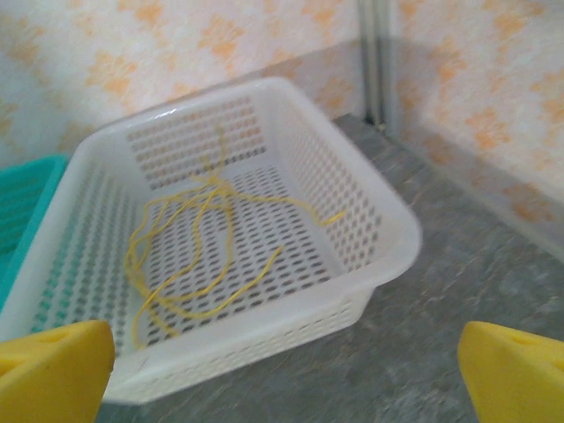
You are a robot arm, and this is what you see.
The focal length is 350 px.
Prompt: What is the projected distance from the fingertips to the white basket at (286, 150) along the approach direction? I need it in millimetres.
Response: 357 mm

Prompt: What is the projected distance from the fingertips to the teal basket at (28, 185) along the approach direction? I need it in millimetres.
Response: 304 mm

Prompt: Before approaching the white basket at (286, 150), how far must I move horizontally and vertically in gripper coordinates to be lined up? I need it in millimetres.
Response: right 1 mm, then down 52 mm

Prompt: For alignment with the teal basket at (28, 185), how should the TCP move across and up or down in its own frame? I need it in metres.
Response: left 0.303 m, then down 0.078 m

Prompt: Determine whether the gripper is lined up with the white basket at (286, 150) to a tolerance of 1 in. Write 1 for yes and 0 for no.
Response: 0

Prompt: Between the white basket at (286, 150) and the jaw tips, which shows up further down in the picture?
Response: the jaw tips

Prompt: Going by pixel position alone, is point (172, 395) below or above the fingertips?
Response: below

